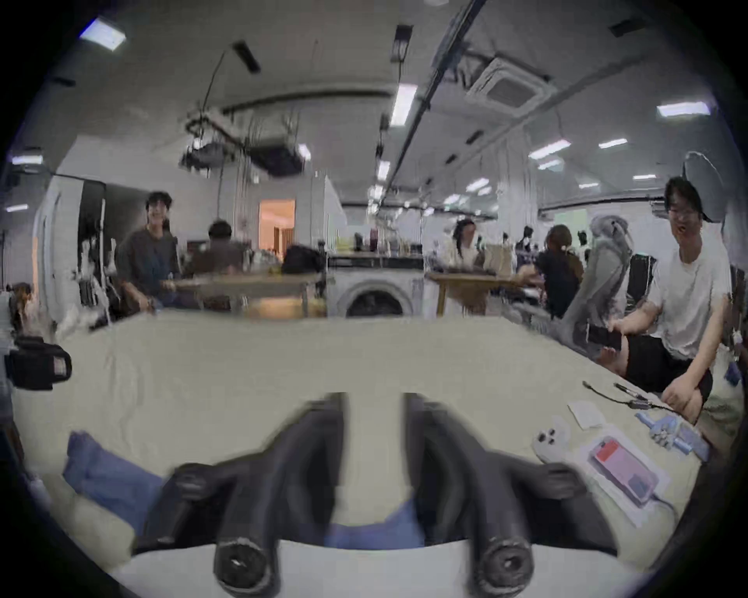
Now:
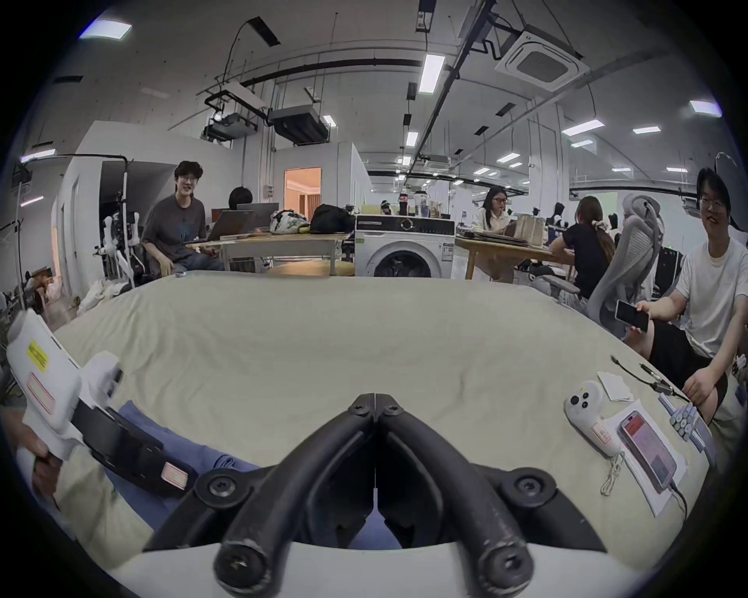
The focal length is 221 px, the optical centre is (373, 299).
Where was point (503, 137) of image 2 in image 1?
[472, 164]
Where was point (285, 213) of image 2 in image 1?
[258, 252]
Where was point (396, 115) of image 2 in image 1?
[369, 146]
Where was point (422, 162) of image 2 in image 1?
[394, 192]
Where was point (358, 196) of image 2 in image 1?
[331, 229]
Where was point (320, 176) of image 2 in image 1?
[294, 208]
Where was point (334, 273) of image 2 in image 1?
[306, 314]
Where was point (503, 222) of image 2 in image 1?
[472, 251]
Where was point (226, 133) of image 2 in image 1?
[204, 161]
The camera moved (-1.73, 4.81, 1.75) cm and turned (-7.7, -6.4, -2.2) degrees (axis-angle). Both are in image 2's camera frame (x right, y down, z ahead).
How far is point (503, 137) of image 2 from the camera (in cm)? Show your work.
Same point in image 1: (472, 164)
Lens distortion: too large to triangulate
Estimated depth ≈ 519.7 cm
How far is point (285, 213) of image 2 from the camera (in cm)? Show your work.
Same point in image 1: (258, 252)
Lens distortion: too large to triangulate
Estimated depth ≈ 117.2 cm
